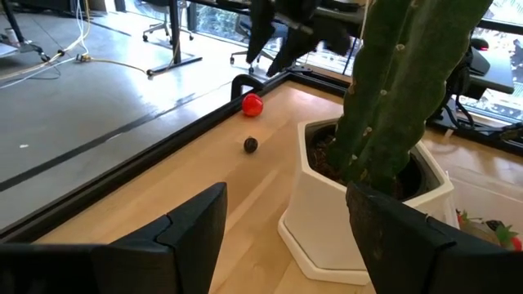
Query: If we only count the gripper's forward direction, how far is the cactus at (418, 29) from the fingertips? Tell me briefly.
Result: That'd be 8.6 cm.
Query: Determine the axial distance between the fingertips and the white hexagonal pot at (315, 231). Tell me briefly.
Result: Close to 11.4 cm.
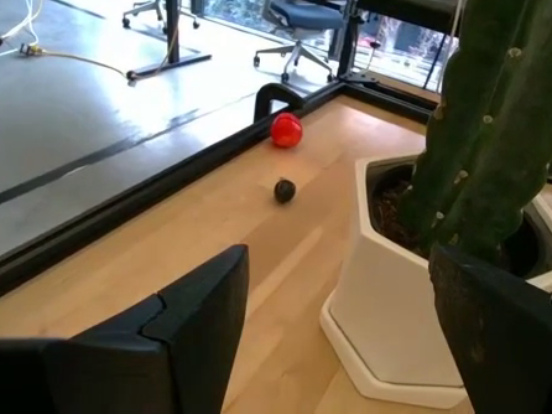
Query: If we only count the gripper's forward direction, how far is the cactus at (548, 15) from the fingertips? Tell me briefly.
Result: That'd be 8.4 cm.
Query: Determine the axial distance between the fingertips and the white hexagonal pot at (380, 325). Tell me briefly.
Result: Close to 11.0 cm.
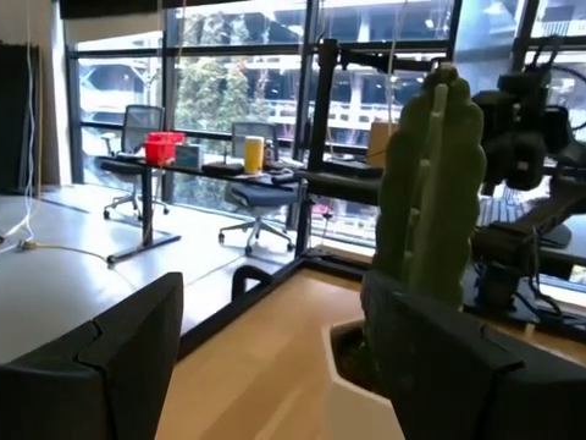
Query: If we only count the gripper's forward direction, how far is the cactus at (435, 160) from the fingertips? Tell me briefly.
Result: That'd be 17.0 cm.
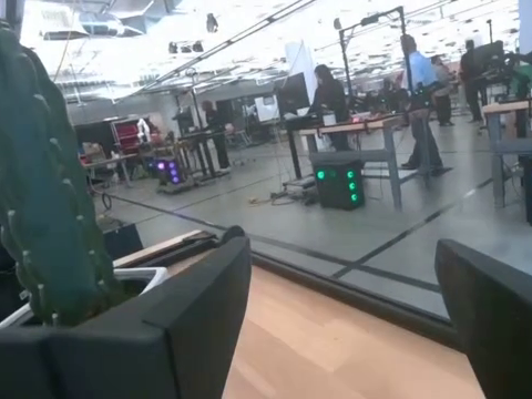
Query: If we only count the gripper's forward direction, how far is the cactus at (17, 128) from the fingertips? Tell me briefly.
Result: That'd be 14.6 cm.
